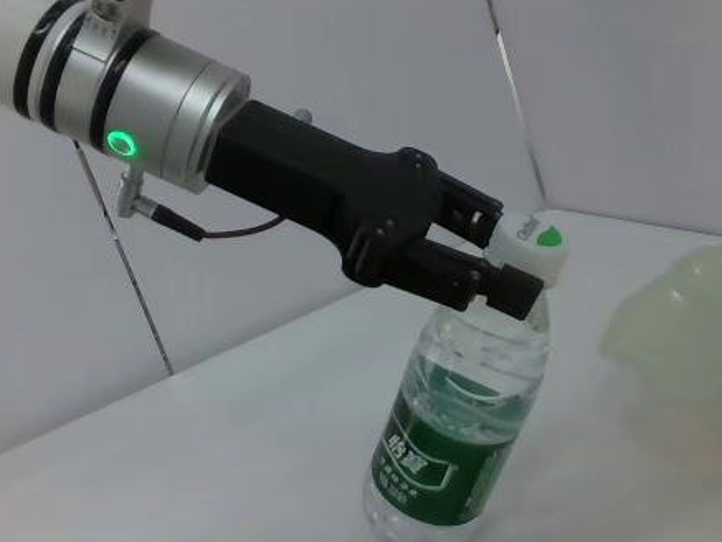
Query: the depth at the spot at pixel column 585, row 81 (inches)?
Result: The camera is 34.0 in from the spot at pixel column 585, row 81.
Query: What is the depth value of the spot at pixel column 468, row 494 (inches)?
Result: I'd estimate 18.5 in.
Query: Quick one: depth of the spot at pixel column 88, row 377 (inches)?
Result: 34.8 in, roughly.
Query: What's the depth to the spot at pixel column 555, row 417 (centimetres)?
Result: I'd estimate 60.5 cm.
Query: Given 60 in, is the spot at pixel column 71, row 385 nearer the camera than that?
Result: Yes.
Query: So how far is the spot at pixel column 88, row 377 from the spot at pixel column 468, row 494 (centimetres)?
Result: ~50.5 cm
